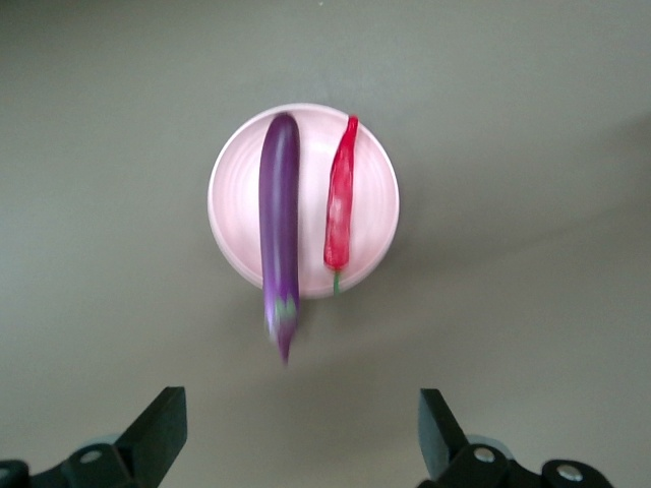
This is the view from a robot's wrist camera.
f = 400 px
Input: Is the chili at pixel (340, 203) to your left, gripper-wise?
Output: no
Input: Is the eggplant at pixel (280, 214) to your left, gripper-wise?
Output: yes
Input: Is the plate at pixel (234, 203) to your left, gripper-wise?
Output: yes
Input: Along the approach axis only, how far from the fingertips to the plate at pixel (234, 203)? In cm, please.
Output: That'd be 26.4 cm.
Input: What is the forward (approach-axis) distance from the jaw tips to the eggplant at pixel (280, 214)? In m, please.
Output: 0.229 m ahead.
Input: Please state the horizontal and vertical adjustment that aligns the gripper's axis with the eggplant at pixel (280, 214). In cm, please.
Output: It's 3.7 cm left and 7.6 cm up.
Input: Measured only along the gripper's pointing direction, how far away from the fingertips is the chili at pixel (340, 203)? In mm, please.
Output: 237 mm.
